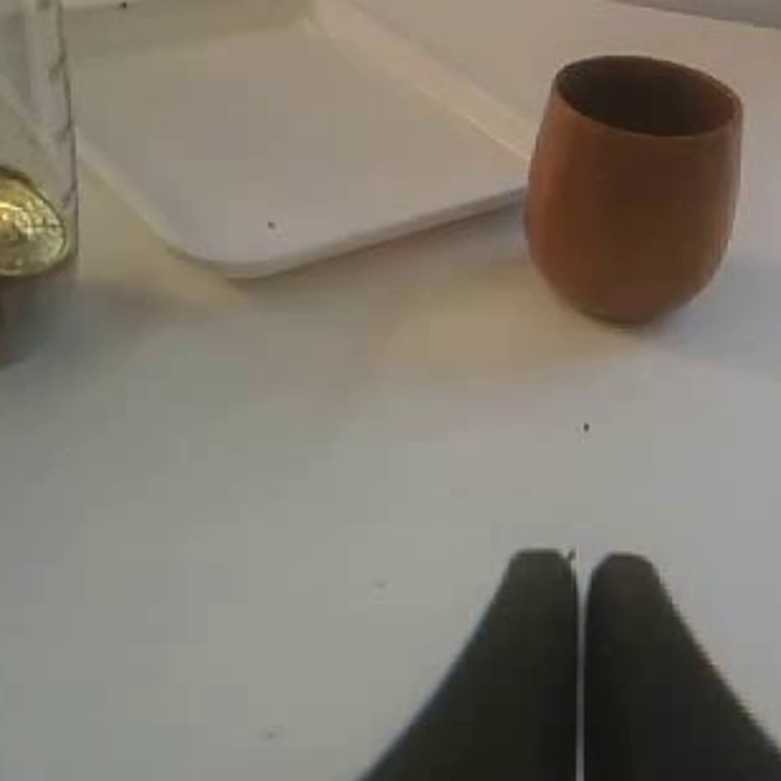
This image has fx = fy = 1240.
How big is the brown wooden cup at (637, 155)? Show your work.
Physical size: about 9.5 cm
Opposite edges: (612, 319), (652, 59)
Size in pixels = sqrt((652 - 612)^2 + (319 - 59)^2) = 263 px
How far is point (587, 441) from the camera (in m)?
0.389
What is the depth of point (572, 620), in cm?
10.5
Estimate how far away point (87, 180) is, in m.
0.482
